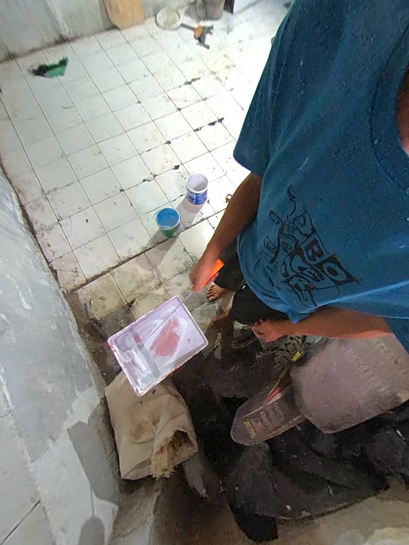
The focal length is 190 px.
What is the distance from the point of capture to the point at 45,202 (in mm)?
1662

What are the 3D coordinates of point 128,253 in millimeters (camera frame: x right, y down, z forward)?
(-625, -158, 1534)

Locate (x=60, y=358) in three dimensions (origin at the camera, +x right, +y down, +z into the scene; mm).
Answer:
(-824, 494, 1065)

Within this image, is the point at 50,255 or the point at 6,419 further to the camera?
the point at 50,255

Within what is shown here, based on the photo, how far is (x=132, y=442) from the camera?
927 mm

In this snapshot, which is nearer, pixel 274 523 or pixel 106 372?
pixel 274 523

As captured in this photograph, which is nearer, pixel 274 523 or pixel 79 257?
pixel 274 523

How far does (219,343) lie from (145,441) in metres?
0.659

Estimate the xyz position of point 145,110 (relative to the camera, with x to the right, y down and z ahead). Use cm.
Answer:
(-57.0, -157.5, 180.5)

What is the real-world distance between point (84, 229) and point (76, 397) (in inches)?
49.62

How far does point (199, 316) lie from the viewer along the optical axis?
4.645 ft

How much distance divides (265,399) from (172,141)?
2.128m

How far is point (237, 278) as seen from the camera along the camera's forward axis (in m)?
0.924

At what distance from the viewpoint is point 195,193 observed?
59.14 inches

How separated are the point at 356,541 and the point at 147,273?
152.6 centimetres

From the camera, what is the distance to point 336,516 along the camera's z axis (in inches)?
25.57

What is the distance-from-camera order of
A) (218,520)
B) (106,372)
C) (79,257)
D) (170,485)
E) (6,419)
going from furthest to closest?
(79,257)
(106,372)
(170,485)
(218,520)
(6,419)

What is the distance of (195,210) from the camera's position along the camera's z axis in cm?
161.7

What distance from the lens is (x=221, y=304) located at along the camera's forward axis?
4.736 feet

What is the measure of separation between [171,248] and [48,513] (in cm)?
137.1

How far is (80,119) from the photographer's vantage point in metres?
2.025

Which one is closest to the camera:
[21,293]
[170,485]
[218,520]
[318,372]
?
[318,372]

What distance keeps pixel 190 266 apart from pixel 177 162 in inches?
40.13
